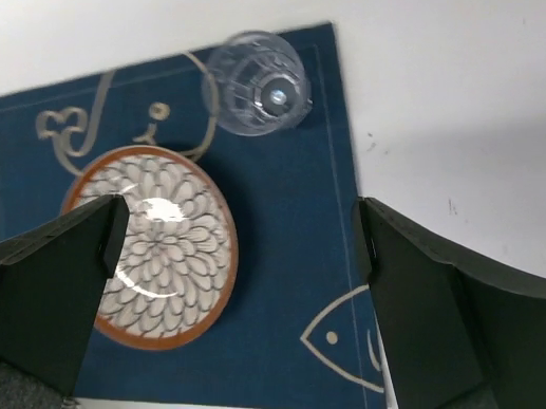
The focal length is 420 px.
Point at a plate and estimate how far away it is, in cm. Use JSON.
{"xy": [170, 287], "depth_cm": 43.8}
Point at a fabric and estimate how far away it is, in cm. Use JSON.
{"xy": [292, 342], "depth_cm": 40.4}
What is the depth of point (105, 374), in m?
0.468
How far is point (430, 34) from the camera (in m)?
0.367
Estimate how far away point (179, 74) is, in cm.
44.1
